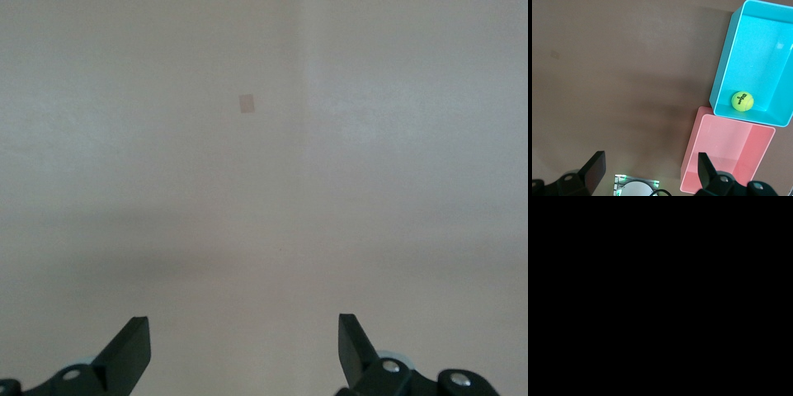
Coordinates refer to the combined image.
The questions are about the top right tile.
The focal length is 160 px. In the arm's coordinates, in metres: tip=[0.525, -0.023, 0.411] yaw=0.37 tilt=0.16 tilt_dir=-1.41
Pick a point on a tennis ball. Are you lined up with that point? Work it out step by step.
Tennis ball: at (743, 101)
Spot straight below the gripper: (663, 83)
Offset right in the image ≈ 0.264 m
Offset up in the image ≈ -0.050 m
Image right, in the arm's axes = (cos(yaw), sin(yaw)) = (cos(0.37), sin(0.37)) = (0.932, 0.362)
Image up, in the arm's axes = (-sin(yaw), cos(yaw)) = (-0.362, 0.932)
Move = offset right * image right + offset up * image up = 0.264 * (0.932, 0.362) + (-0.050) * (-0.362, 0.932) = (0.264, 0.049) m
Target = tip + move = (0.525, -0.023) + (0.264, 0.049) = (0.789, 0.026) m
Distance to move = sqrt(0.264^2 + 0.049^2) = 0.269 m
Lined up (within 0.02 m)? 0.269 >= 0.02, so no
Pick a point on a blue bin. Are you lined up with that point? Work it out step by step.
Blue bin: at (723, 69)
Spot straight below the gripper: (663, 83)
Offset right in the image ≈ 0.184 m
Offset up in the image ≈ 0.054 m
Image right, in the arm's axes = (cos(yaw), sin(yaw)) = (cos(0.37), sin(0.37)) = (0.932, 0.362)
Image up, in the arm's axes = (-sin(yaw), cos(yaw)) = (-0.362, 0.932)
Move = offset right * image right + offset up * image up = 0.184 * (0.932, 0.362) + 0.054 * (-0.362, 0.932) = (0.152, 0.117) m
Target = tip + move = (0.525, -0.023) + (0.152, 0.117) = (0.677, 0.094) m
Distance to move = sqrt(0.152^2 + 0.117^2) = 0.192 m
Lined up (within 0.02 m)? 0.192 >= 0.02, so no
